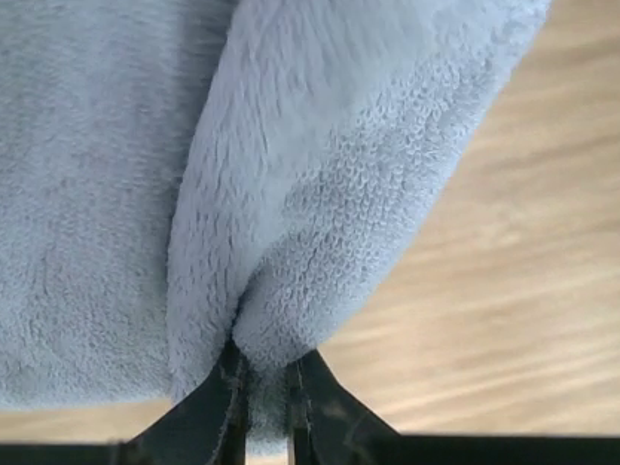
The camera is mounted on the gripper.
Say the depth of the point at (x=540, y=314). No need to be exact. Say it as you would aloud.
seven inches
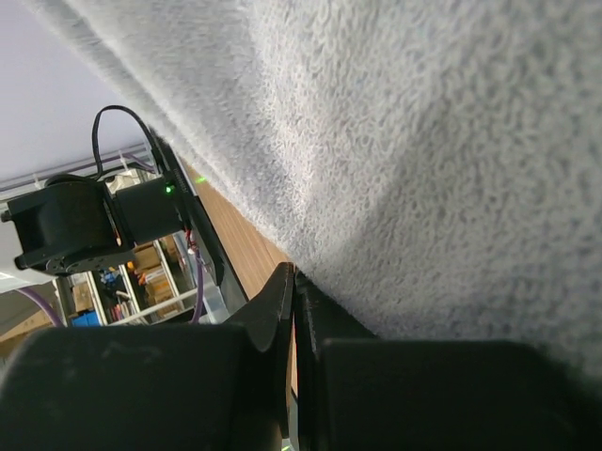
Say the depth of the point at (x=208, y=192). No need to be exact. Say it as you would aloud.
twelve inches
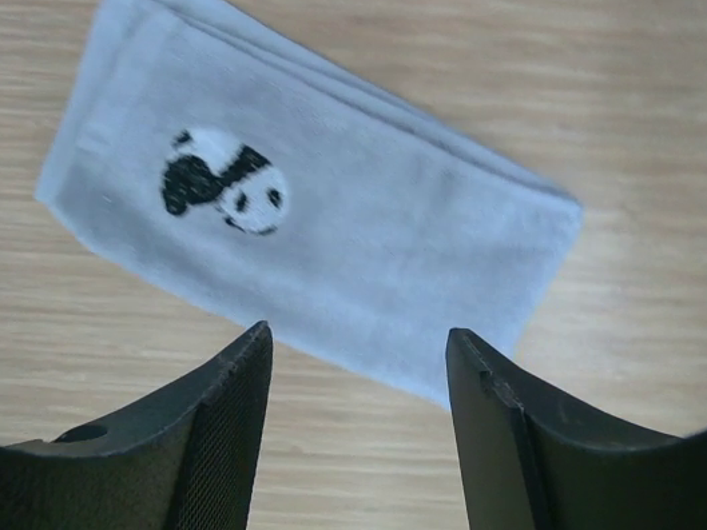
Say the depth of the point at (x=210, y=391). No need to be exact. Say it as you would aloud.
four inches
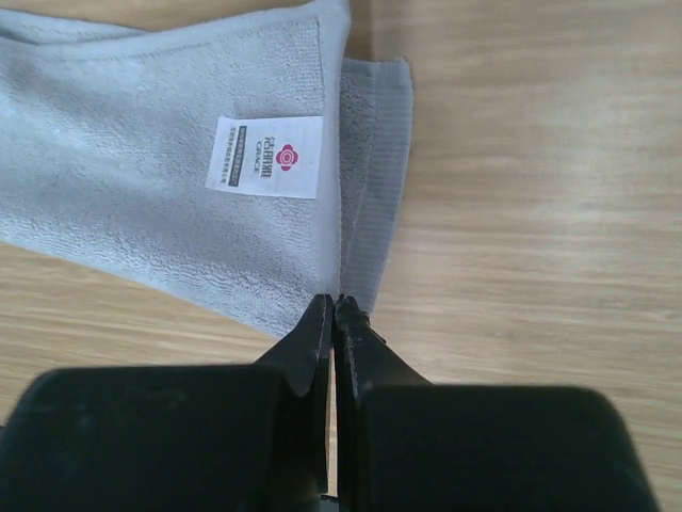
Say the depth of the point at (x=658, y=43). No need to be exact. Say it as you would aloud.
six inches
